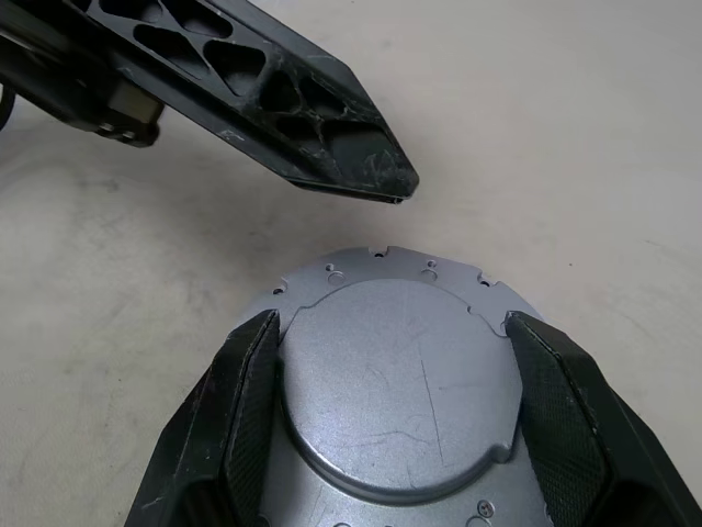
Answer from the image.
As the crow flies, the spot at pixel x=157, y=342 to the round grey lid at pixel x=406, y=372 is 77 mm.
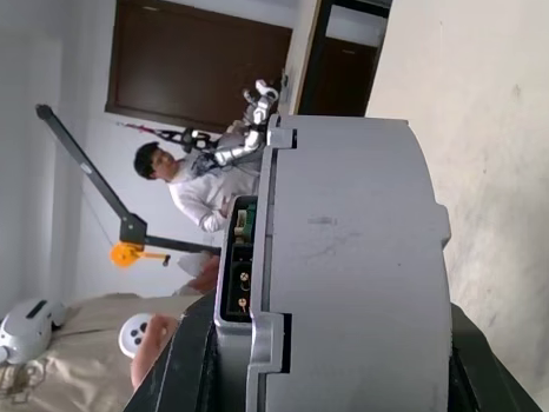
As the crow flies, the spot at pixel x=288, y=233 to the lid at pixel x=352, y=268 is 11 mm.
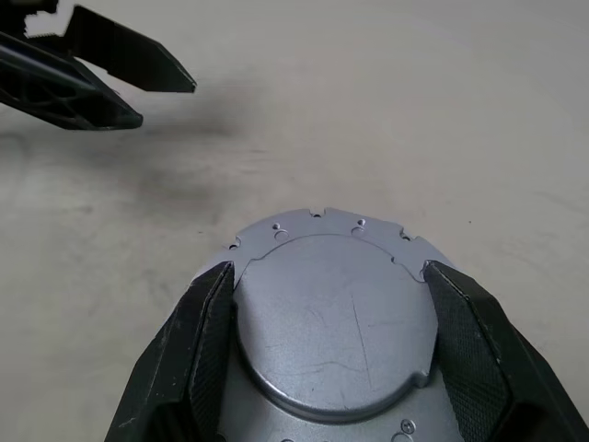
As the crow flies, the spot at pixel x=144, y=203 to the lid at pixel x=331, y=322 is 127 mm.
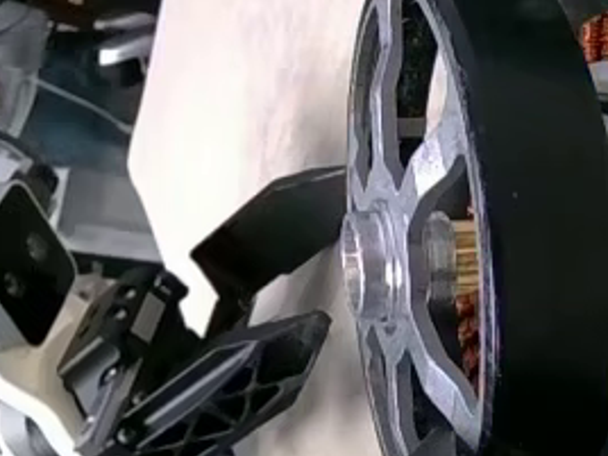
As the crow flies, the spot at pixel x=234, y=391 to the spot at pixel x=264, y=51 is 255 mm.
